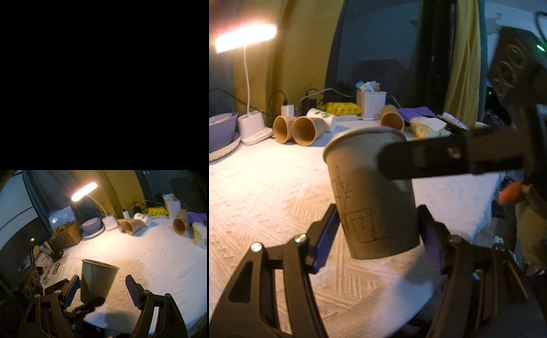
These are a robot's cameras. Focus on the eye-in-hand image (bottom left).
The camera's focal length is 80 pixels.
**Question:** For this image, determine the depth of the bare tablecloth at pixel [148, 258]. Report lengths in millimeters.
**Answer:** about 224 millimeters

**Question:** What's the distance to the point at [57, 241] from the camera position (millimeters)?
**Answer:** about 537 millimeters

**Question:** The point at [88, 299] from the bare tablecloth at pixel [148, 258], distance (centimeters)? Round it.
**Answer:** about 21 centimeters

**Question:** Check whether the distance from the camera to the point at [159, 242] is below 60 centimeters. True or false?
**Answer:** true

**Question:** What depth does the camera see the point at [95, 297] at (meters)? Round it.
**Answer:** about 0.11 meters

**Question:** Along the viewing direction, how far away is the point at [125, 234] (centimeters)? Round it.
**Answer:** about 38 centimeters

